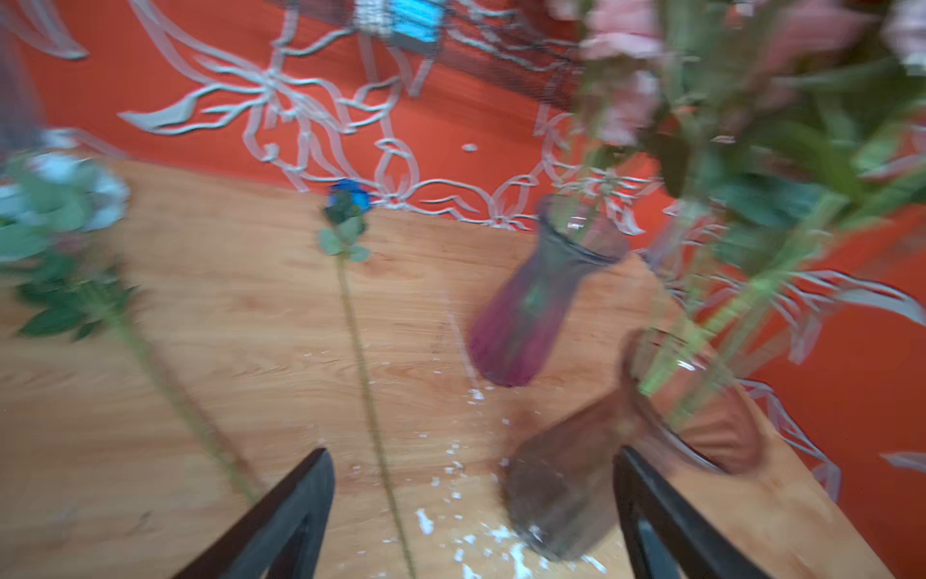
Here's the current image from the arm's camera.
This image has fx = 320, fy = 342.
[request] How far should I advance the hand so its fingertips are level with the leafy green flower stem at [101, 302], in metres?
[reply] about 0.212 m
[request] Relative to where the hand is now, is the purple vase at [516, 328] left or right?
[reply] right
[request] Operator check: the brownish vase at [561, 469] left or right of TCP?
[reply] right
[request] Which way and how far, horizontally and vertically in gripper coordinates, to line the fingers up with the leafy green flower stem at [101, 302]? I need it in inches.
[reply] left 14.2 in, down 2.9 in
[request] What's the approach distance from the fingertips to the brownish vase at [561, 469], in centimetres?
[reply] about 11.3 cm
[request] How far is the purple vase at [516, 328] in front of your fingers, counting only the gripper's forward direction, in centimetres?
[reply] about 25.3 cm
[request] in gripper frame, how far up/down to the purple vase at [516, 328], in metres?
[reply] down 0.131 m
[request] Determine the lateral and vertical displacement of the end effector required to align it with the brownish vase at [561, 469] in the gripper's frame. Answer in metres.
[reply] right 0.077 m, down 0.167 m
